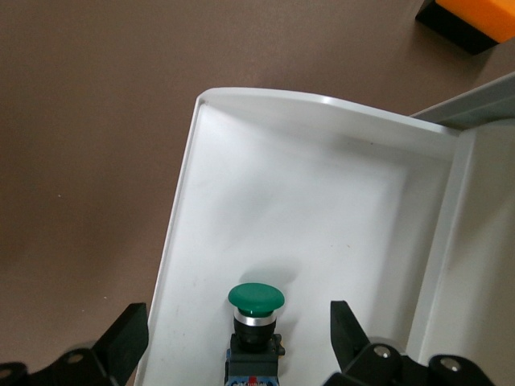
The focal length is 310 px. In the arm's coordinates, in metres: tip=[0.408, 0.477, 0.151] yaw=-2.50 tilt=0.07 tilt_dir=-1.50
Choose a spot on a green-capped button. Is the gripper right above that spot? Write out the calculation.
Green-capped button: at (256, 299)
Spot straight below the gripper: (240, 270)
Error right in the image ≈ 0.011 m
Error up in the image ≈ -0.011 m
Image right, in the arm's axes = (cos(yaw), sin(yaw)) = (cos(-2.50), sin(-2.50)) = (-0.801, -0.598)
Image up, in the arm's axes = (-sin(yaw), cos(yaw)) = (0.598, -0.801)
Move = error right · image right + error up · image up = 0.011 · (-0.801, -0.598) + (-0.011) · (0.598, -0.801) = (-0.015, 0.002) m
New position = tip + move = (0.408, 0.477) + (-0.015, 0.002) = (0.393, 0.479) m
Distance to move = √((-0.015)² + 0.002²) = 0.015 m
Lined up (within 0.02 m)? 0.015 < 0.02, so yes
